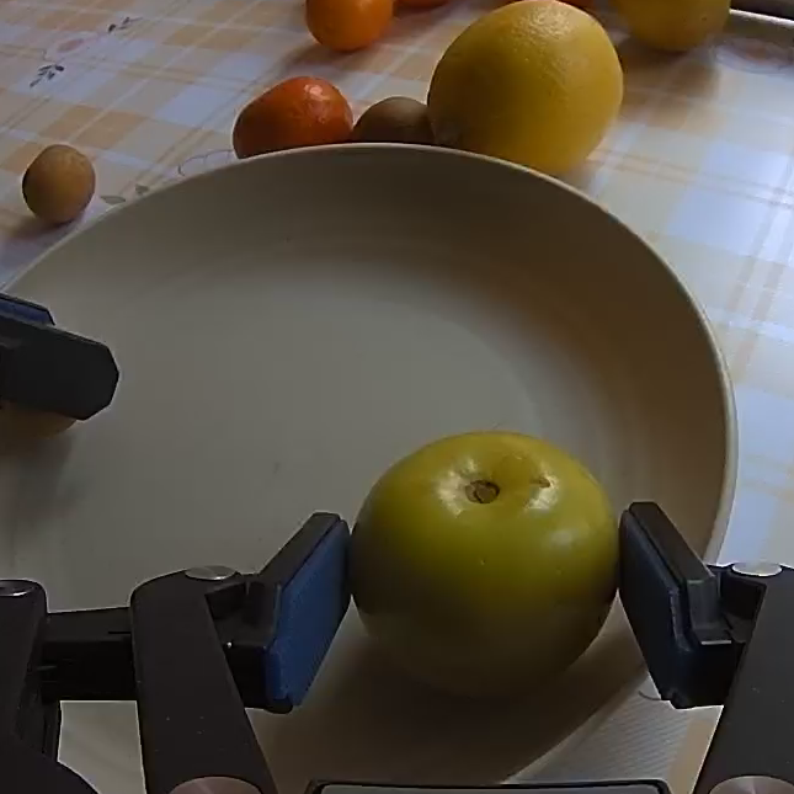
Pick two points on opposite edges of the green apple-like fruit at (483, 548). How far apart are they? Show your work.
Real size ≈ 3.9 cm
Opposite edges: (483, 432), (483, 694)
Apparent size = 694 - 432 = 262 px
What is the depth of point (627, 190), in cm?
28.2
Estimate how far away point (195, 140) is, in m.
0.328
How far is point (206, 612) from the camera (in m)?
0.087
